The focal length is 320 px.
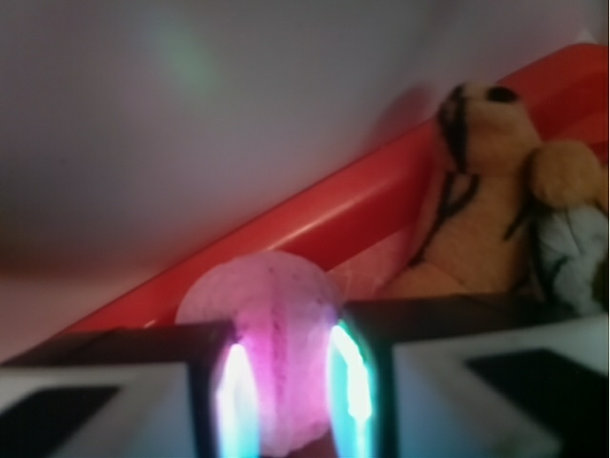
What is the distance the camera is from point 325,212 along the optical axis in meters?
0.084

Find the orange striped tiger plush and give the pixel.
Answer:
(481,205)

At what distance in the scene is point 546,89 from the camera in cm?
8.3

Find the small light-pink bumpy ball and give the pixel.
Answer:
(272, 315)

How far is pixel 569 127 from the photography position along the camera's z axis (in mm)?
90

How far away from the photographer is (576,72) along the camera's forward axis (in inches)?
3.23
